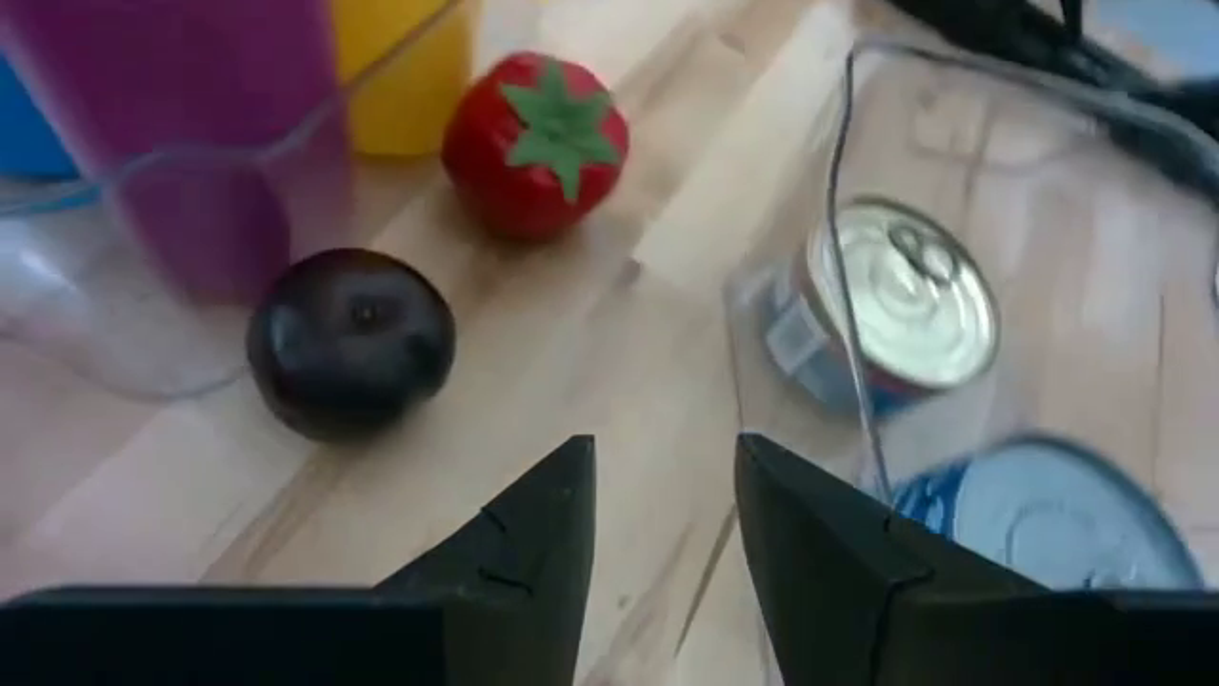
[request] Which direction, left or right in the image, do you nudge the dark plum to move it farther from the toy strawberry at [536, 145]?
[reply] left
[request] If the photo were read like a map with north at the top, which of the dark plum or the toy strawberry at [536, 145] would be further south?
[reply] the dark plum
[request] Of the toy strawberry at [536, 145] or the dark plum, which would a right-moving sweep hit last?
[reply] the toy strawberry
